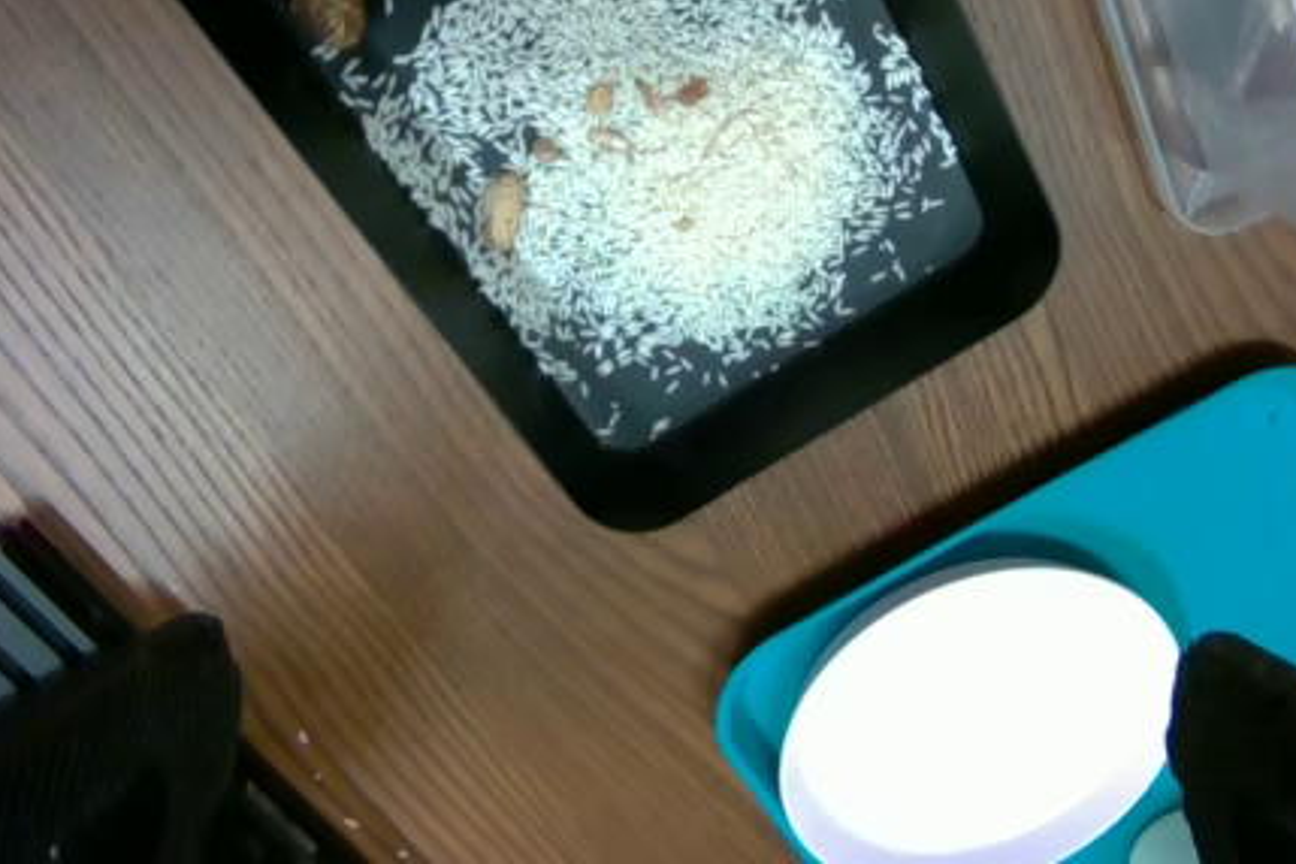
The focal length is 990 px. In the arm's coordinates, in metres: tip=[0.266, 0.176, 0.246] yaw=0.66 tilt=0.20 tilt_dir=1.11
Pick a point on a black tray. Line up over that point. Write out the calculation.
Black tray: pixel (635, 487)
Where the gripper would land: (575, 154)
Error right in the picture ≈ 0.017 m
Error up in the picture ≈ -0.126 m
Picture right, in the arm's axes = (cos(yaw), sin(yaw)) = (cos(0.66), sin(0.66)) = (0.790, 0.613)
Picture up, in the arm's axes = (-sin(yaw), cos(yaw)) = (-0.613, 0.790)
Move = error right · picture right + error up · picture up = 0.017 · (0.790, 0.613) + (-0.126) · (-0.613, 0.790) = (0.091, -0.089) m
New position = tip + move = (0.266, 0.176) + (0.091, -0.089) = (0.357, 0.087) m
Length of the move = √(0.091² + (-0.089)²) = 0.127 m
Already lined up (within 0.02 m)? 0.127 ≥ 0.02, so no
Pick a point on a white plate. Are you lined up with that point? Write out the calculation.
White plate: pixel (980, 726)
Where the gripper would land: (575, 154)
Error right in the picture ≈ 0.174 m
Error up in the picture ≈ -0.269 m
Picture right, in the arm's axes = (cos(yaw), sin(yaw)) = (cos(0.66), sin(0.66)) = (0.790, 0.613)
Picture up, in the arm's axes = (-sin(yaw), cos(yaw)) = (-0.613, 0.790)
Move = error right · picture right + error up · picture up = 0.174 · (0.790, 0.613) + (-0.269) · (-0.613, 0.790) = (0.302, -0.106) m
New position = tip + move = (0.266, 0.176) + (0.302, -0.106) = (0.568, 0.070) m
Length of the move = √(0.302² + (-0.106)²) = 0.320 m
Lined up (within 0.02 m)? 0.320 ≥ 0.02, so no
